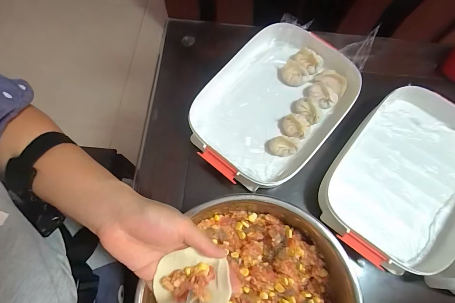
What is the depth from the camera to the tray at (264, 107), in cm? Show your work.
Edge pixels: (327, 42), (217, 169)
Actual span across the view: about 30.0 cm
Span in pixels = sqrt((327 - 217)^2 + (169 - 42)^2) = 168 px
Focal length: about 260 px
Distance = focal length * actual span / span in pixels = 260 * 30.0 / 168 = 46.4 cm
